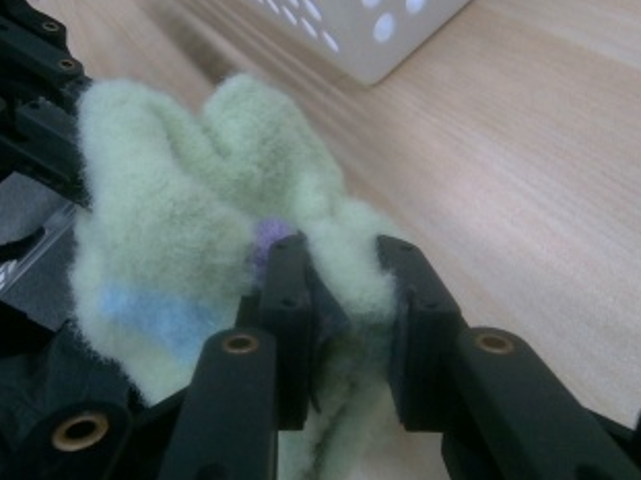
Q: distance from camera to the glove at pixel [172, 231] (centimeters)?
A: 8.9 centimetres.
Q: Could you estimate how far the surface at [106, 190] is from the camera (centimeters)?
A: 9.3 centimetres.
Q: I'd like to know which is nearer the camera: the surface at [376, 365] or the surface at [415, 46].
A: The surface at [376, 365].
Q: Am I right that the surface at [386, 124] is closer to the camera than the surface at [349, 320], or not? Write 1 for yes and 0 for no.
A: 0
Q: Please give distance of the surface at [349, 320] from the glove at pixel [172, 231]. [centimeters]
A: 3.9 centimetres.
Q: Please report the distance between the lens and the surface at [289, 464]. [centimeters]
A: 8.9 centimetres.
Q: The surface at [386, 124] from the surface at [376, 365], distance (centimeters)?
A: 10.7 centimetres.
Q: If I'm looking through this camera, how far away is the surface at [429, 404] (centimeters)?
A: 7.6 centimetres.
